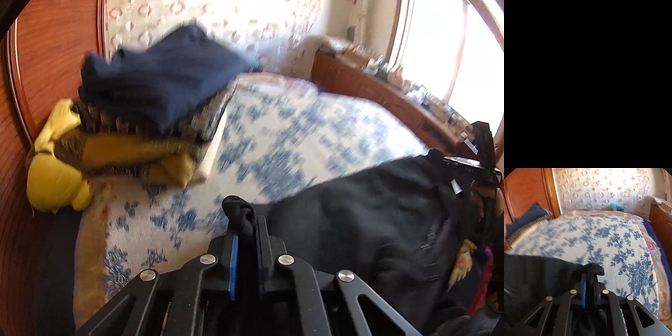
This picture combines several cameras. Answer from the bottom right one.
I need to know: is the spot at x=590, y=322 over 59 mm from the camera? -> yes
Can you tell how far the spot at x=597, y=324 is from the camera, in mm? Answer in a sentence. -> The distance from the camera to the spot at x=597, y=324 is 78 mm.
What distance separates the spot at x=536, y=232 from the camera, in mm? Answer in a sentence. -> From the viewpoint of this photo, the spot at x=536, y=232 is 326 mm away.
Is the spot at x=539, y=292 or the spot at x=622, y=192 the nearer one? Answer in a sentence. -> Of the spot at x=539, y=292 and the spot at x=622, y=192, the shallower in depth is the spot at x=539, y=292.
What's the straight distance from the spot at x=590, y=322 over to the spot at x=539, y=292, in mm? Answer in a sentence. -> distance from the spot at x=590, y=322 to the spot at x=539, y=292 is roughly 105 mm
i need the depth for the spot at x=601, y=249
(Unit: mm) Answer in a sentence. -> Relative to the camera, the spot at x=601, y=249 sits at a depth of 195 mm.
How far is it from the spot at x=622, y=192 over to the spot at x=597, y=324, in mm? Answer in a sentence. -> From the spot at x=622, y=192 to the spot at x=597, y=324 it is 2097 mm.
